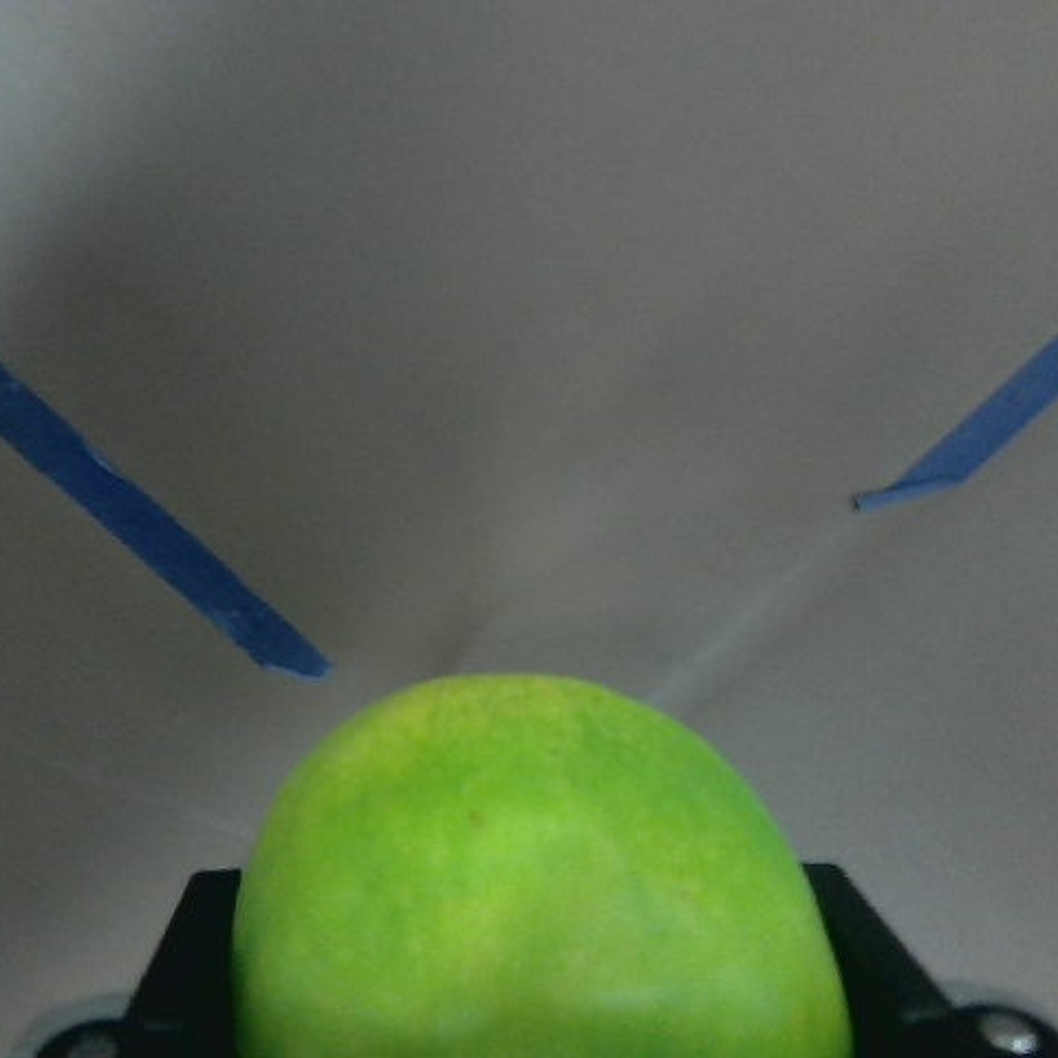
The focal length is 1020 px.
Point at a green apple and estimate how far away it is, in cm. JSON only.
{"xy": [510, 865], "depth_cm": 13.6}
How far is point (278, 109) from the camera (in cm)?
17.7
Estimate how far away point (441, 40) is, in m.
0.177
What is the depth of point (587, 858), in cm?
13.6
